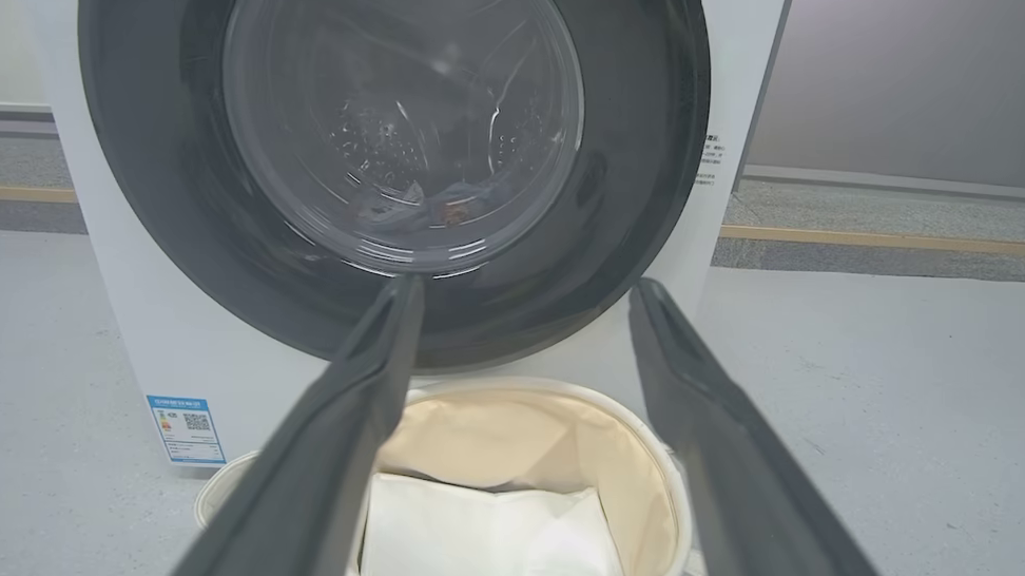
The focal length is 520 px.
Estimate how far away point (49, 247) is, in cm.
112.9
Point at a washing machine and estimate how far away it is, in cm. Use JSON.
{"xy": [402, 69], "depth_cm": 44.6}
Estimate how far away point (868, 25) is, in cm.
126.4
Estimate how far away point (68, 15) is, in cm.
36.9
